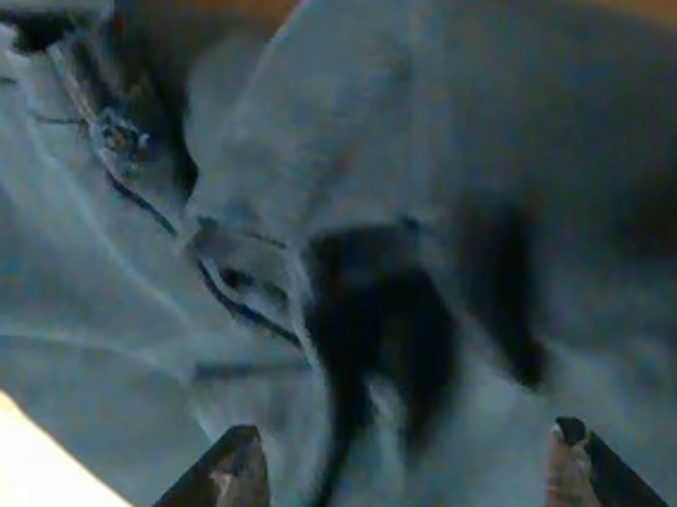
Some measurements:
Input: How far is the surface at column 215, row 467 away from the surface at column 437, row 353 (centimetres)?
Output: approximately 8.4 centimetres
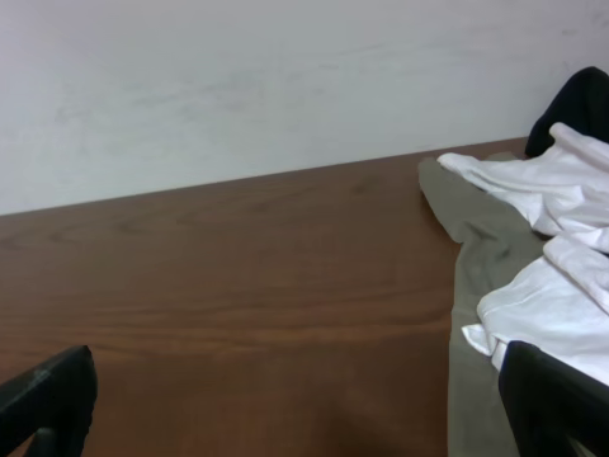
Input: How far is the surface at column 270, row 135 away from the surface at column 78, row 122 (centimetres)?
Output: approximately 28.4 centimetres
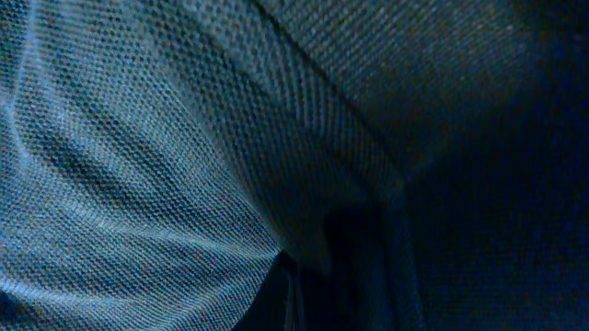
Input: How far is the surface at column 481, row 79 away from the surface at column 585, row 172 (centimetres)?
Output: approximately 3.3 centimetres
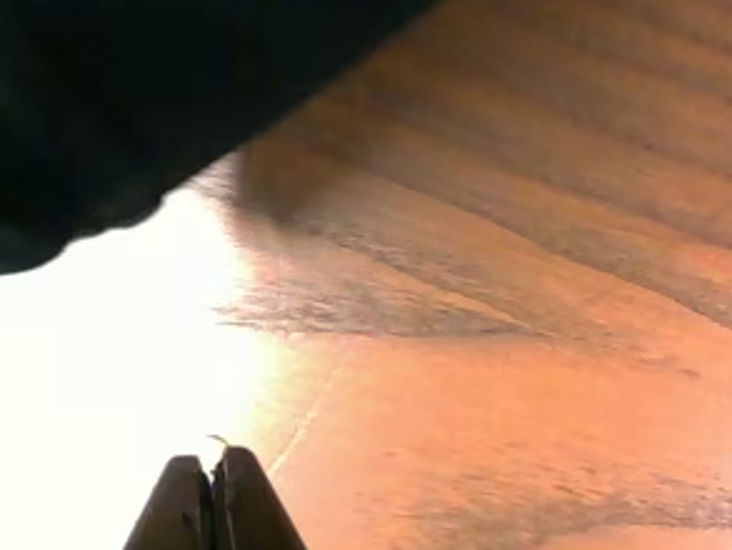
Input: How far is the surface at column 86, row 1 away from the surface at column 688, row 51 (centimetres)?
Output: approximately 7.6 centimetres
